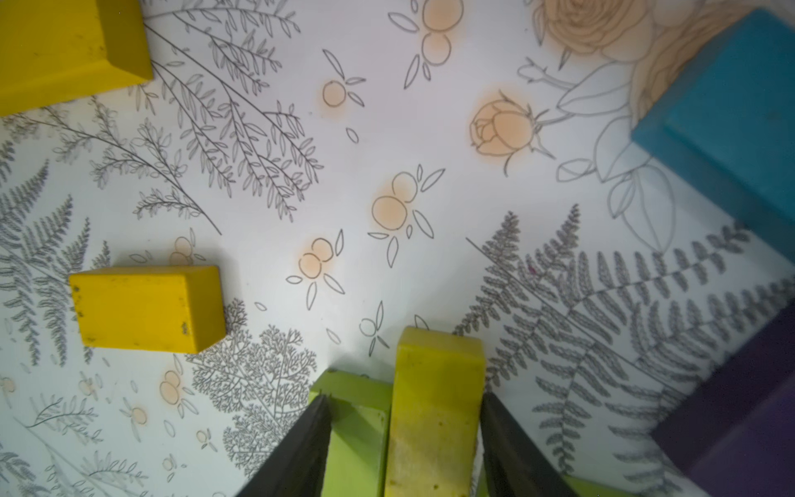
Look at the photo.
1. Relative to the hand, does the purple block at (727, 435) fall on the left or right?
Right
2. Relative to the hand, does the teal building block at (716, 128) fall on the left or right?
Right
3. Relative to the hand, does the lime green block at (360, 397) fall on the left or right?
Left
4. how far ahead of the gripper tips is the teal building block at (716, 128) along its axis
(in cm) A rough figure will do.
1 centimeter
